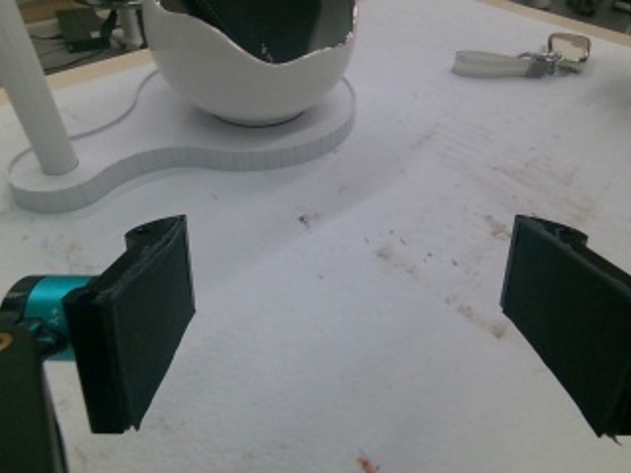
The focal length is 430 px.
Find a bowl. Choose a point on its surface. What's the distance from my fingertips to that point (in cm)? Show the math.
Where the fingertips would meet: at (349, 260), depth ≈ 11.2 cm
Bowl: at (249, 69), depth ≈ 23.7 cm
Forward = object depth - fingertip depth = 23.7 - 11.2 = 12.5 cm
Right of the fingertips ≈ -4.3 cm
Down from the fingertips ≈ -9.9 cm
Straight-line distance = √(forward² + right² + down²) = √(12.5² + (-4.3)² + (-9.9)²) = 16.5 cm
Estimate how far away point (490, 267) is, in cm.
23.0
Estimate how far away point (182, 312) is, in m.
0.096
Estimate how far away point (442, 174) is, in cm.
28.9
